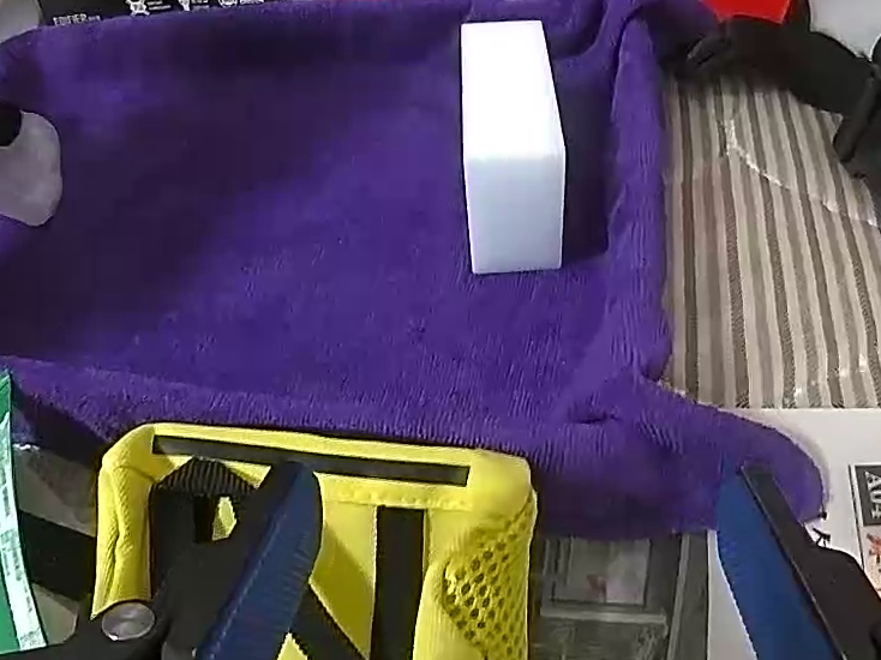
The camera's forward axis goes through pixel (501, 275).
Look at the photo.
Operator: What are the coordinates, in cm, of the yellow pouch in a camera-centered frame with axes x right, y up, z backward?
Robot: (-2.5, -7.6, -14.8)
